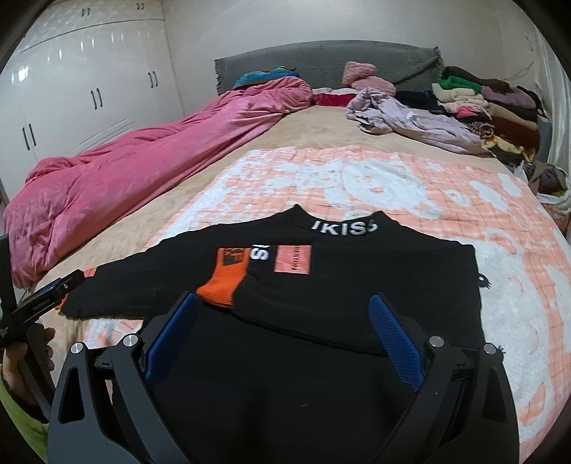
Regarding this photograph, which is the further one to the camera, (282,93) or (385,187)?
(282,93)

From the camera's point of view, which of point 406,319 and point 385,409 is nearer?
point 406,319

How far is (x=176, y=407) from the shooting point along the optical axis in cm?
14.1

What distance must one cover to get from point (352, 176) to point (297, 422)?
44.7 cm

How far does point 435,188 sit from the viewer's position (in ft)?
1.257

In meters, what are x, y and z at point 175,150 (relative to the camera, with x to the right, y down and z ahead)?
(-0.345, -0.269, 0.602)

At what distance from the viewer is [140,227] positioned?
43.0 cm

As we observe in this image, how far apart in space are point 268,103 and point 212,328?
114.6cm

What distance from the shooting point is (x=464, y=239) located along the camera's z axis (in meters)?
0.262

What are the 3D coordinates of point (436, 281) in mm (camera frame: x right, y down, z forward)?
(181, 54, 211)

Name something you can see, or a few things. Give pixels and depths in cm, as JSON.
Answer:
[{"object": "grey headboard cushion", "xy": [321, 60], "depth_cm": 144.1}, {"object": "lilac garment", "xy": [399, 114], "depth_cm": 71.8}, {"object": "sweater", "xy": [356, 285], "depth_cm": 23.2}]

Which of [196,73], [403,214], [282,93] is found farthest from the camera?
[196,73]

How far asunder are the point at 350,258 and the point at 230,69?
7.534 feet

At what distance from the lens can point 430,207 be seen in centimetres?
33.3

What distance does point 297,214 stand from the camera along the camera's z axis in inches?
12.95

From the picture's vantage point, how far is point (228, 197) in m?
0.461

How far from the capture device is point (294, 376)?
6.52 inches

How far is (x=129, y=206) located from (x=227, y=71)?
1982mm
